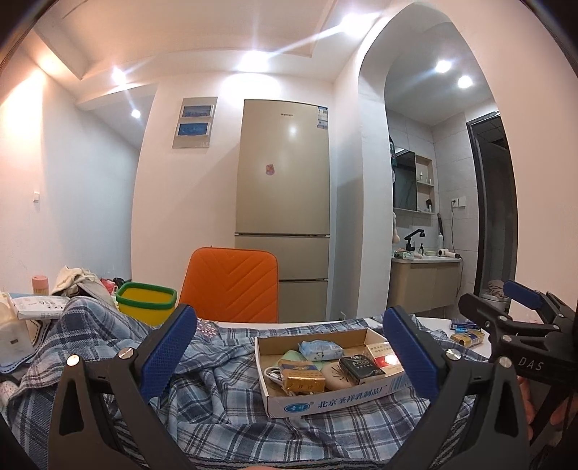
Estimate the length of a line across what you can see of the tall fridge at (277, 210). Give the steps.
Actual size: about 50.8 cm
Edge pixels: (236, 210), (329, 212)
Size in the image = sqrt((329 - 236)^2 + (212 - 210)^2) = 93 px
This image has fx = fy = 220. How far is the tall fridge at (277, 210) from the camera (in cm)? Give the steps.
Depth = focal length * actual size / size in the image = 220 * 50.8 / 93 = 120.2 cm
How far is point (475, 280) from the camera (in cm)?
145.7
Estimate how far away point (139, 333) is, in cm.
23.0
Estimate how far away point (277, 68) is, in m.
1.575
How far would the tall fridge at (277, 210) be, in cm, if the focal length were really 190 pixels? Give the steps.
Depth = focal length * actual size / size in the image = 190 * 50.8 / 93 = 103.8 cm
